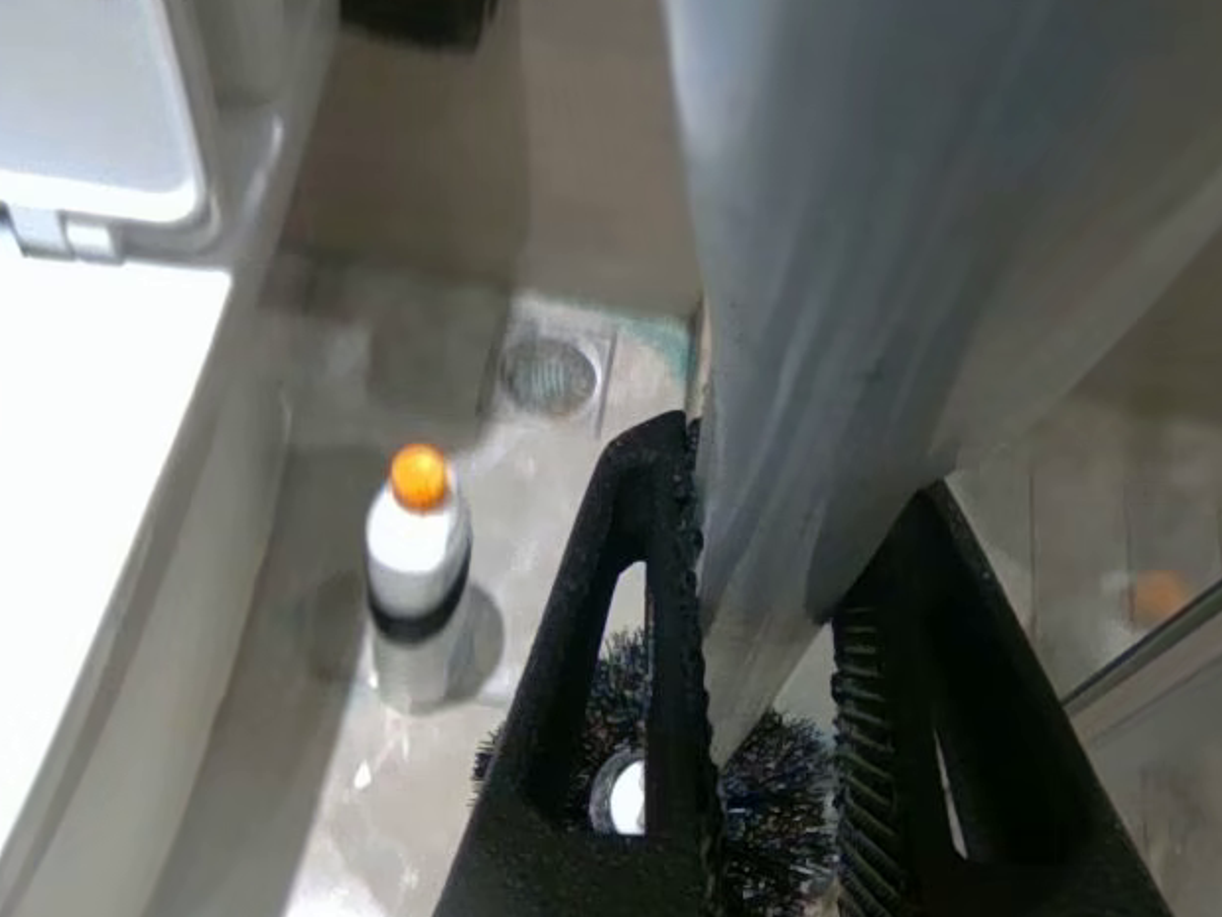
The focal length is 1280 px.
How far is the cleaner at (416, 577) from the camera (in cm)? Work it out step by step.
Actual size ≈ 6.1 cm
Edge pixels: (367, 577), (468, 577)
Size in the image = 468 − 367 = 101 px
Depth = focal length × actual size / size in the image = 1280 × 6.1 / 101 = 77.3 cm
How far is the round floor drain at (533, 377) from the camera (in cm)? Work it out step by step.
Actual size ≈ 8.0 cm
Edge pixels: (499, 377), (596, 377)
Size in the image = 596 − 499 = 97 px
Depth = focal length × actual size / size in the image = 1280 × 8.0 / 97 = 105.6 cm
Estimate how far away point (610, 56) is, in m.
0.842
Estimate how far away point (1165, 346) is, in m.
0.993
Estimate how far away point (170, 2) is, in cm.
45.1
